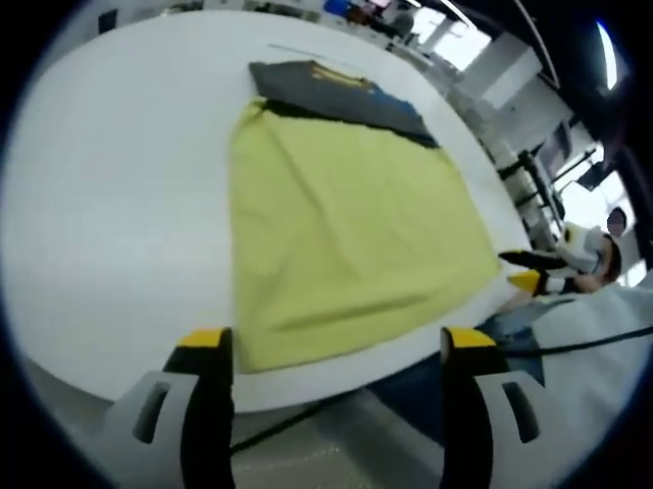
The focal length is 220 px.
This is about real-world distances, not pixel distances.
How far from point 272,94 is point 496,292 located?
0.418 metres

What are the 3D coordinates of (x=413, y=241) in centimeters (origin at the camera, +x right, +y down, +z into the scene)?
(8.2, 0.3, 21.6)

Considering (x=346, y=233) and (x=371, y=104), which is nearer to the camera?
(x=346, y=233)

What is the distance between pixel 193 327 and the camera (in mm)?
106

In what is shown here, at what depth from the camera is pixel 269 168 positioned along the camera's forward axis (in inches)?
6.97

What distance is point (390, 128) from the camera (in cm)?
30.1

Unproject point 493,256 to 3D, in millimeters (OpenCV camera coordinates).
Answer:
(269, 30, 295)

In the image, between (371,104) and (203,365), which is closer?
(203,365)

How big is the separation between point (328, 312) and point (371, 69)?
61.5cm

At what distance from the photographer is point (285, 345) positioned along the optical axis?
12.6cm

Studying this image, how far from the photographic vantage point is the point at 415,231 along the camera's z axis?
8.83 inches

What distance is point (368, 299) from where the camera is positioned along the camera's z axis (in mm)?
166

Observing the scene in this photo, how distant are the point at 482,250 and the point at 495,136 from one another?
5007 mm

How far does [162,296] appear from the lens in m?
0.103

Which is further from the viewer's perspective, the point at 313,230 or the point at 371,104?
the point at 371,104

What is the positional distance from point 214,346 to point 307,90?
31.2 cm

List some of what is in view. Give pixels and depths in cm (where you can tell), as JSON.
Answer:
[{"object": "dark folded garment", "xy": [337, 94], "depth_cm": 28.3}, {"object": "white table", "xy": [112, 204]}, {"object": "yellow garment", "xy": [347, 229], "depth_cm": 18.5}]

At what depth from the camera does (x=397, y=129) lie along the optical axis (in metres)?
0.307
